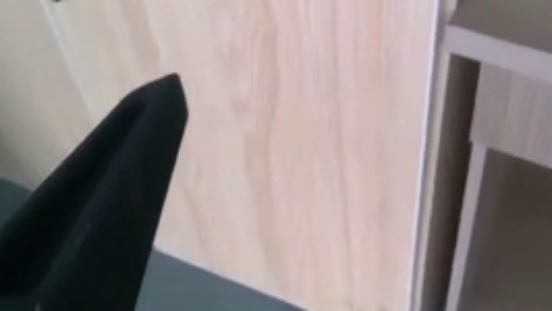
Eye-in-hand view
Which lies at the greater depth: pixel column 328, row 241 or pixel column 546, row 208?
Pixel column 546, row 208.
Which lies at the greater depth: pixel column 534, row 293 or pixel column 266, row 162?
Pixel column 534, row 293.
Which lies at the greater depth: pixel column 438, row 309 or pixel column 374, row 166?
Pixel column 438, row 309.
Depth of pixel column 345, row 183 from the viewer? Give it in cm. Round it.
77 centimeters.
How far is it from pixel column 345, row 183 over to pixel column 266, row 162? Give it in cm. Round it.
11 centimeters.
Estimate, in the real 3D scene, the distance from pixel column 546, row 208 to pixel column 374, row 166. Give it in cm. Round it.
46 centimeters.
